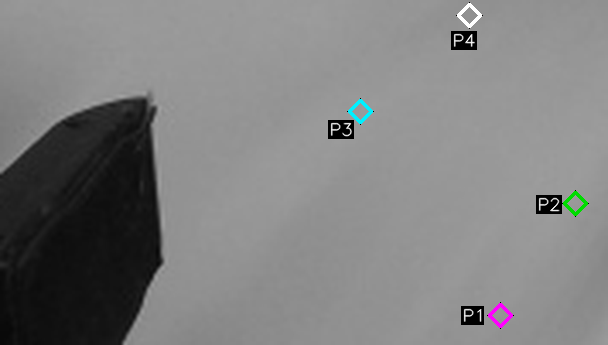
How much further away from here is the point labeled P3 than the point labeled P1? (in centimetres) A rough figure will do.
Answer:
about 4 cm
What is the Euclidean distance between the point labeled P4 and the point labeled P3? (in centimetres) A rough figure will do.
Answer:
about 6 cm
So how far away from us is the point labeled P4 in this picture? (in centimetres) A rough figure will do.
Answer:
about 27 cm
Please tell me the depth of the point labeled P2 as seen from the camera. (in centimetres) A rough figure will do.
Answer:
about 23 cm
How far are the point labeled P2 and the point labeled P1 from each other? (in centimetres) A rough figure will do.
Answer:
about 5 cm
